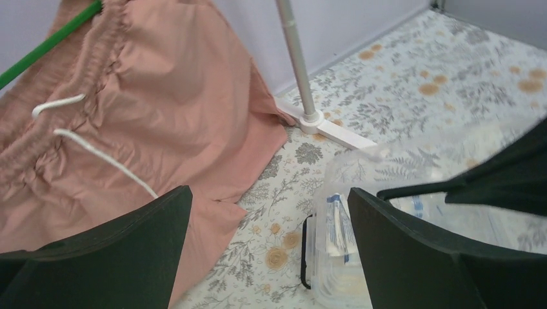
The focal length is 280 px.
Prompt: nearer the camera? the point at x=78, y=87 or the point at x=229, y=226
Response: The point at x=78, y=87.

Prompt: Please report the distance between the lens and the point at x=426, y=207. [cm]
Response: 34.1 centimetres.

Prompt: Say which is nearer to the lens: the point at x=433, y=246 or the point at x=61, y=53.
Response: The point at x=433, y=246.

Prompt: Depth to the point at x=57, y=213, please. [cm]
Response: 27.9 centimetres.

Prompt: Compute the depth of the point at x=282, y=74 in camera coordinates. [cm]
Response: 73.5 centimetres.

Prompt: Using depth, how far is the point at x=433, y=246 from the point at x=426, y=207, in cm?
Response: 30.8 centimetres.

